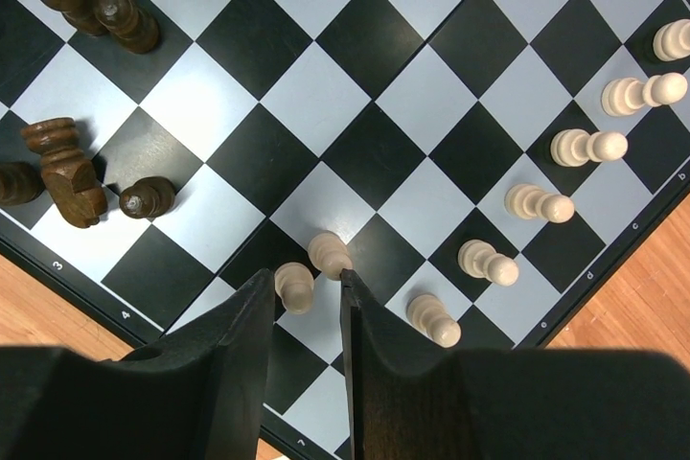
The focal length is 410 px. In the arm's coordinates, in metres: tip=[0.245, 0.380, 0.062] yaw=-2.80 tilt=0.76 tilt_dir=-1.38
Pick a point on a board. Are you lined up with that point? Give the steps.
Board: at (418, 206)
Where the gripper would land if lowered vertically: (305, 277)
Error right in the image ≈ 0.050 m
Error up in the image ≈ 0.026 m
Image right, in the arm's axes = (cos(yaw), sin(yaw)) = (cos(-2.80), sin(-2.80)) = (-0.942, -0.335)
Image up, in the arm's axes = (-sin(yaw), cos(yaw)) = (0.335, -0.942)
Move = error right · image right + error up · image up = 0.050 · (-0.942, -0.335) + 0.026 · (0.335, -0.942) = (-0.038, -0.041) m
Goal = tip + move = (0.245, 0.380) + (-0.038, -0.041) = (0.207, 0.339) m
Distance to move = √((-0.038)² + (-0.041)²) = 0.056 m
Lined up (within 0.02 m)? 0.056 ≥ 0.02, so no
